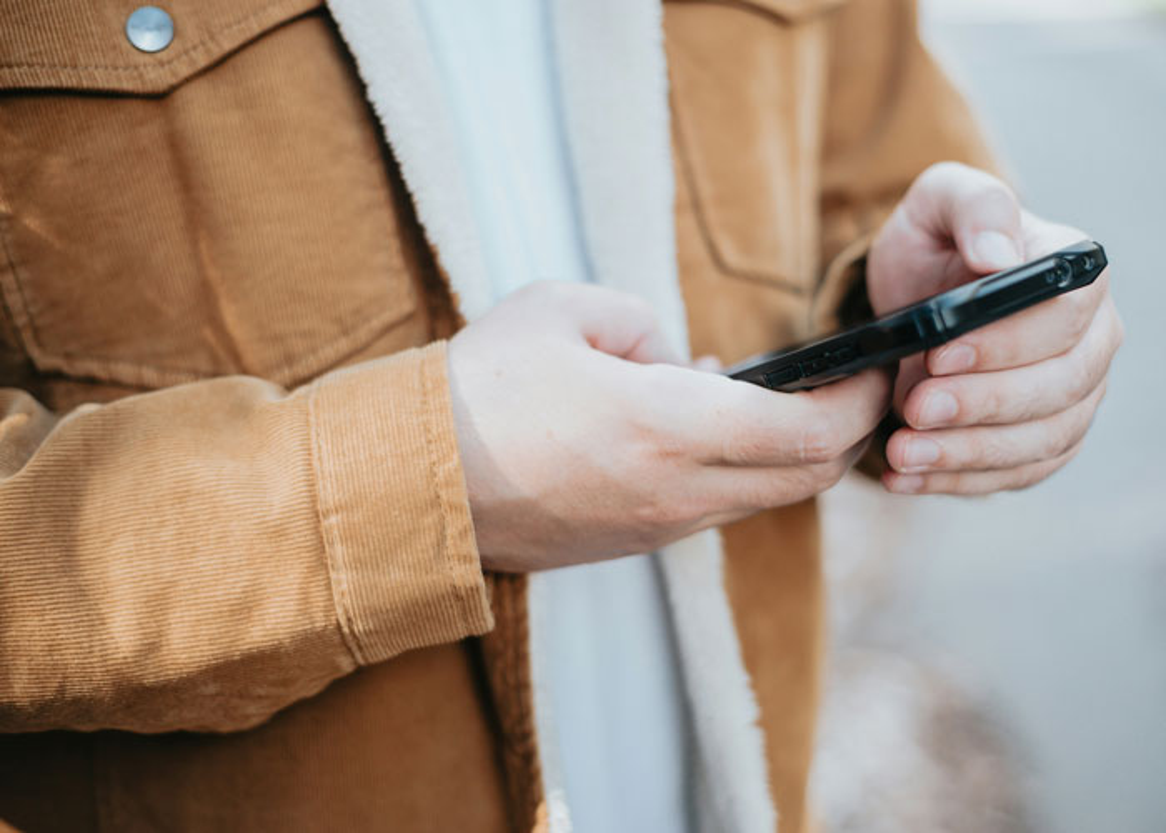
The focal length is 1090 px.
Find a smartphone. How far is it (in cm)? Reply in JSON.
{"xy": [925, 320], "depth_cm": 39.2}
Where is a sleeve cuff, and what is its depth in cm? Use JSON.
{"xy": [397, 505], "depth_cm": 41.8}
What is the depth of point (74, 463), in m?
0.418
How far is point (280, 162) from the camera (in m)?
0.469
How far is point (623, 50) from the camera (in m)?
0.516
